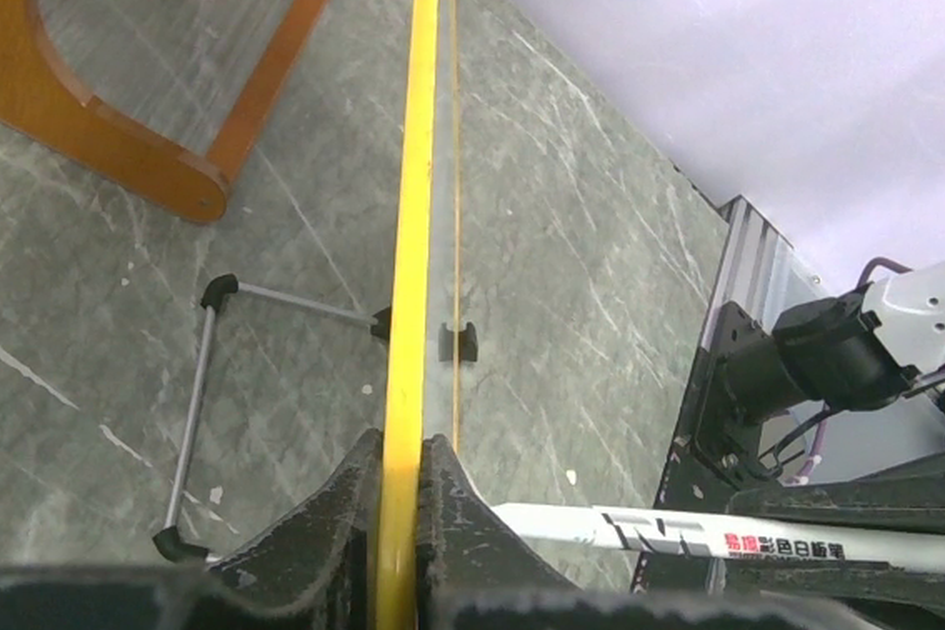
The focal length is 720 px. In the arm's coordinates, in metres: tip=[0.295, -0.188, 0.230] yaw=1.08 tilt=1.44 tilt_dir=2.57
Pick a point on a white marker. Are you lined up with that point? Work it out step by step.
White marker: at (619, 529)
Going straight down, the gripper lands at: (156, 617)
Error right in the picture ≈ 0.056 m
Error up in the picture ≈ -0.009 m, after correcting for the viewing angle (in raw pixels, the point is above the landing spot)
Picture right, in the arm's axes = (cos(yaw), sin(yaw)) = (cos(1.08), sin(1.08)) = (0.471, 0.882)
Picture up, in the arm's axes = (-sin(yaw), cos(yaw)) = (-0.882, 0.471)
Move = error right × picture right + error up × picture up = 0.056 × (0.471, 0.882) + (-0.009) × (-0.882, 0.471) = (0.034, 0.045) m
Goal = tip + move = (0.295, -0.188) + (0.034, 0.045) = (0.329, -0.143) m
Distance to move = √(0.034² + 0.045²) = 0.056 m
Lined up (within 0.02 m)? 0.056 ≥ 0.02, so no
